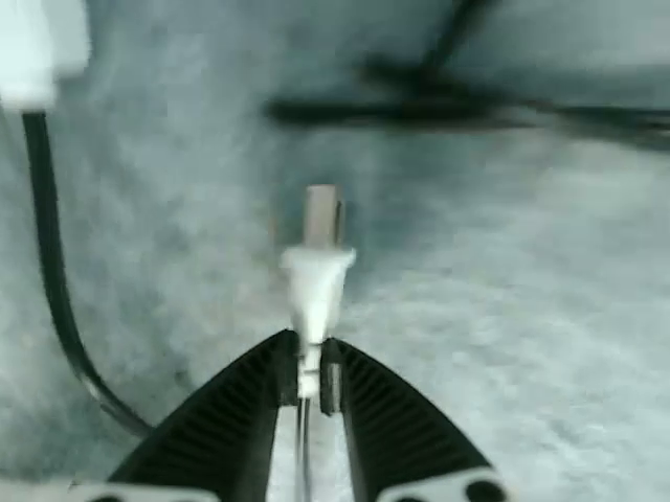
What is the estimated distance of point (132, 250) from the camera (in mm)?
132

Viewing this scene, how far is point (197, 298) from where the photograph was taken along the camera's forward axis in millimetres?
138

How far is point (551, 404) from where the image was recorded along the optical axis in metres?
0.15

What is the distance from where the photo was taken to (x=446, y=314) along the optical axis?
0.459 ft

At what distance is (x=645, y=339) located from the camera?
0.14 meters

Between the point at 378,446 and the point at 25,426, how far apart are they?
0.430 ft

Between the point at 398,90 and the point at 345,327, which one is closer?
the point at 398,90

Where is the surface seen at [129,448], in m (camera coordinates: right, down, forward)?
(-0.073, 0.066, 0.159)

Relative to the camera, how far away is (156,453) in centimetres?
8.2

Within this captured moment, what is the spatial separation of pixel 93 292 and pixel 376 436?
0.308 feet

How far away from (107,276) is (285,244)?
52mm

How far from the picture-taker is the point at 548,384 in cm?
14.9

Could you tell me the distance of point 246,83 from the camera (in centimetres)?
11.6

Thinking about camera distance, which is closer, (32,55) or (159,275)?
(32,55)

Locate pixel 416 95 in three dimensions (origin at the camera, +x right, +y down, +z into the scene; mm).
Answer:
(17, -39, 117)

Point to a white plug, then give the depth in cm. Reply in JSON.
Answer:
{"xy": [314, 277], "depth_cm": 12.0}

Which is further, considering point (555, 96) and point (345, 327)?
point (345, 327)

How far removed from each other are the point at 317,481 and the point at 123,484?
10.6 centimetres
